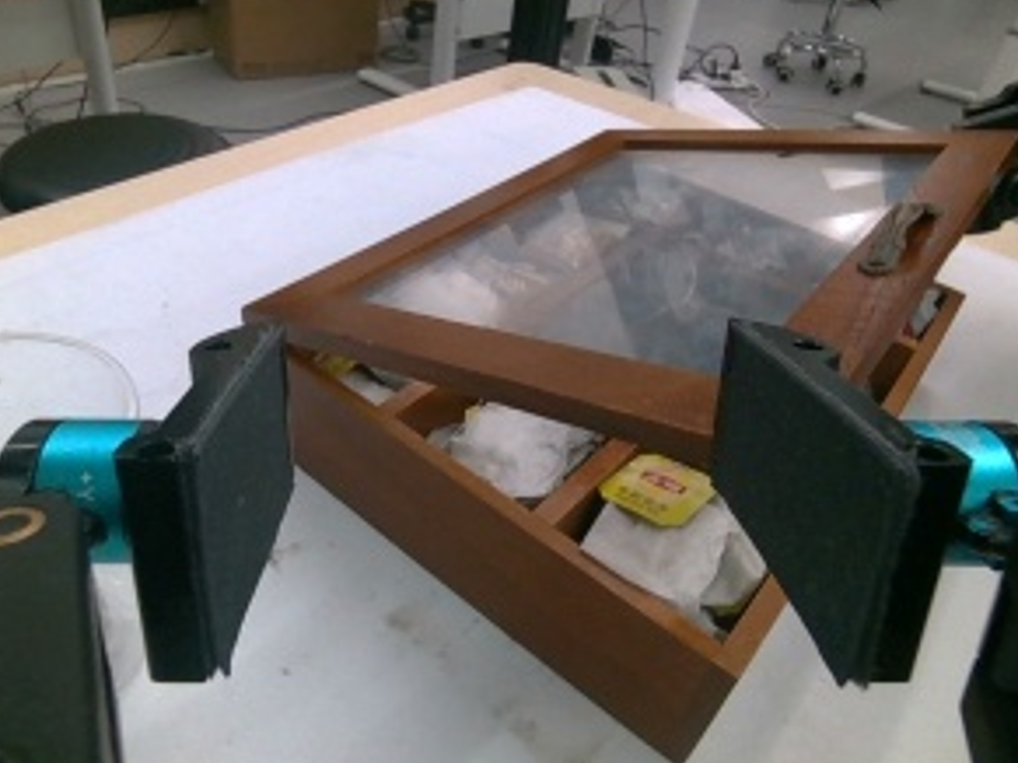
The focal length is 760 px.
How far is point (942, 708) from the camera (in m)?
0.24
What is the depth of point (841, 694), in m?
0.24
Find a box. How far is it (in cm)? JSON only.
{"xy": [292, 8], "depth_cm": 258.5}
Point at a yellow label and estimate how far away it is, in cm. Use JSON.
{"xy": [655, 488], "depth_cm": 23.2}
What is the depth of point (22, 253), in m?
0.40
